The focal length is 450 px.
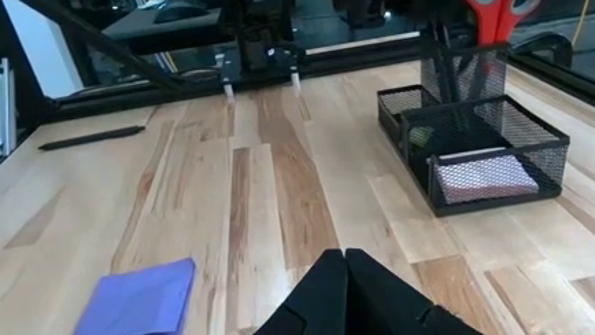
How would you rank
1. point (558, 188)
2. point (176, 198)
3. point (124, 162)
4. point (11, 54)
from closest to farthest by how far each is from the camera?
point (558, 188) → point (176, 198) → point (124, 162) → point (11, 54)

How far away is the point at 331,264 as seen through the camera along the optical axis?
0.092 metres

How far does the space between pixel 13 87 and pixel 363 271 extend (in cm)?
69.8

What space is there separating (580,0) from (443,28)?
3816 mm

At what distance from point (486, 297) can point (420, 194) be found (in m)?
0.126

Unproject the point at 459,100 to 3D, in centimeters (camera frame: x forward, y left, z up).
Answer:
(42.5, -15.6, 6.3)

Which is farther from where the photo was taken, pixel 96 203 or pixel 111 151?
pixel 111 151

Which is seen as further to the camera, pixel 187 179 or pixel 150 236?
pixel 187 179

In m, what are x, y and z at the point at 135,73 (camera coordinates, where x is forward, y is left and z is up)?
(0.767, 0.277, 0.160)

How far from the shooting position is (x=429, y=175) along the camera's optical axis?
1.178 feet

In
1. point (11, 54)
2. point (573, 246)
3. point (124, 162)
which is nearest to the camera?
point (573, 246)

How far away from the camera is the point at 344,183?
41.8 cm

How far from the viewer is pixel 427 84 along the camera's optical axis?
480 mm

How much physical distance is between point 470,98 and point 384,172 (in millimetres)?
109

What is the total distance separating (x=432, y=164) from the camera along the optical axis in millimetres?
357

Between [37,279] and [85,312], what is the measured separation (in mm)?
72

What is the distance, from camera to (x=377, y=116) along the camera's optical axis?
1.720 ft

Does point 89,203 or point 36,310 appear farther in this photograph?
point 89,203

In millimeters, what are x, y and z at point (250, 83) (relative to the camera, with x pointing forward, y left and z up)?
(688, 72, 129)

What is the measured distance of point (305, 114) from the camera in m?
0.578

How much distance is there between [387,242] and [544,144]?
150 mm

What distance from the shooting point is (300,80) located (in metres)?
0.702

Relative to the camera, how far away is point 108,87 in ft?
2.406
